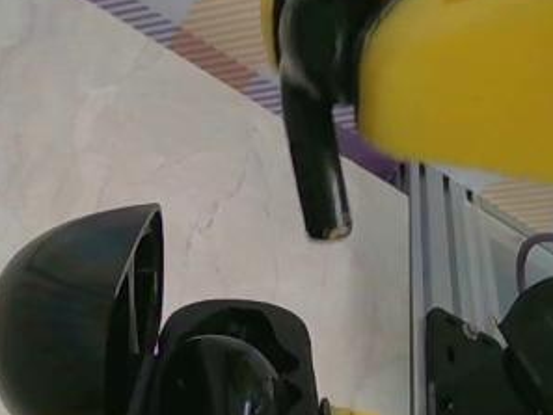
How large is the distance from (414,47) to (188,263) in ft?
1.345

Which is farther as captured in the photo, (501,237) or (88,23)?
(501,237)

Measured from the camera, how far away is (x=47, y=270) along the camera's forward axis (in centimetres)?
7.4

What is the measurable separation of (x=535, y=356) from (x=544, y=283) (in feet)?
0.138

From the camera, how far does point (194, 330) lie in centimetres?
8.9

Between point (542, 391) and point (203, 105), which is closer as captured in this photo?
point (542, 391)

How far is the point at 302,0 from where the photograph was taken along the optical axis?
8.0 cm

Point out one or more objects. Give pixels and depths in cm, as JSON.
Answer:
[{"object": "earbud", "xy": [315, 90], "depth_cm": 8.2}, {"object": "charging case", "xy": [73, 332], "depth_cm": 6.8}]

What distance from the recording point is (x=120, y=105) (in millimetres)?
546

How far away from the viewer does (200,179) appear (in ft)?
1.768

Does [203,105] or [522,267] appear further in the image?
[522,267]

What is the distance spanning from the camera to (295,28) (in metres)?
0.080

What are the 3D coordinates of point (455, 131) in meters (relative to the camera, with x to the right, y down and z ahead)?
(0.019, -0.008, 0.080)

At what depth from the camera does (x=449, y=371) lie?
534 millimetres

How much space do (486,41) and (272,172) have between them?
526 mm

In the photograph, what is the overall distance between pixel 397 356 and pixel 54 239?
474 millimetres

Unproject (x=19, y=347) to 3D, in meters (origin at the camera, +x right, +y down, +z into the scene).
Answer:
(-0.025, 0.013, 0.069)

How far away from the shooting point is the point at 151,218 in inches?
3.41
